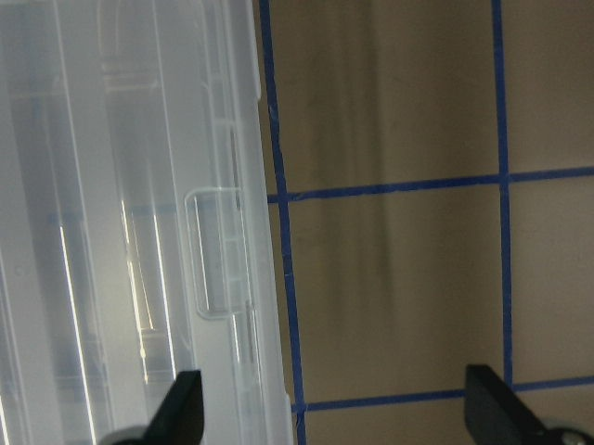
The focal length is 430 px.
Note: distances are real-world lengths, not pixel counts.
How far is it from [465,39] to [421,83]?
0.06 metres

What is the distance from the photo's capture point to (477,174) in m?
0.46

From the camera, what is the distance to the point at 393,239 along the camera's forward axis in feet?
1.53

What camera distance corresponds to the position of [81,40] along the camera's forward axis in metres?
0.39

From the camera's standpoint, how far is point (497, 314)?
0.48m

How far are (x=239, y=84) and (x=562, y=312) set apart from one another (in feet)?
1.42

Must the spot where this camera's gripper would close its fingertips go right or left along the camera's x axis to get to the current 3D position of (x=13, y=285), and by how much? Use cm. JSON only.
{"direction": "left", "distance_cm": 28.4}

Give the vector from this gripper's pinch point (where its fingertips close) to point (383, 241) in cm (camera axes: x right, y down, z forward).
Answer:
(8.0, -3.7, 30.7)

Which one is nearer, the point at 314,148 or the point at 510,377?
the point at 314,148

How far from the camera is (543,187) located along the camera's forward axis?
462 millimetres

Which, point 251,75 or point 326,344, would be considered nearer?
point 251,75

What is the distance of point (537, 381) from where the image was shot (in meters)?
0.49

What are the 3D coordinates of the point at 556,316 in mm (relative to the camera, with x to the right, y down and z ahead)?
(287, 105, 480)

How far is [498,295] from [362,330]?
15.5cm

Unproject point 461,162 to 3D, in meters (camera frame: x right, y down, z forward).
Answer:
(0.172, -0.063, 0.457)

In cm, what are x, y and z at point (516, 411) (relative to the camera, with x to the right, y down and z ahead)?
(5.8, 5.0, 11.4)

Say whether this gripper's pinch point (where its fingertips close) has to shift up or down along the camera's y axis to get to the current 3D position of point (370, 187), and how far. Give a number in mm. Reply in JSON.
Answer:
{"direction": "up", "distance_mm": 95}

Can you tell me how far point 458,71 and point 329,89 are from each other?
0.14 metres

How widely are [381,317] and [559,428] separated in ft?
1.23

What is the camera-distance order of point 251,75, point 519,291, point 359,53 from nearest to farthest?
point 251,75, point 359,53, point 519,291

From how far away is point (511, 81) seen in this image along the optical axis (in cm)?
44.7

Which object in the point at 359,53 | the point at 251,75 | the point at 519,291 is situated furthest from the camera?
the point at 519,291

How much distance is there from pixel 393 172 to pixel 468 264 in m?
0.13

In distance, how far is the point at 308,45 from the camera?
0.44 metres

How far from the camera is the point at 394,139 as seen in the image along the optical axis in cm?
45.3

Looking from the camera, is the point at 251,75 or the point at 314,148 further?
the point at 314,148

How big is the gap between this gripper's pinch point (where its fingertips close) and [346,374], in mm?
347
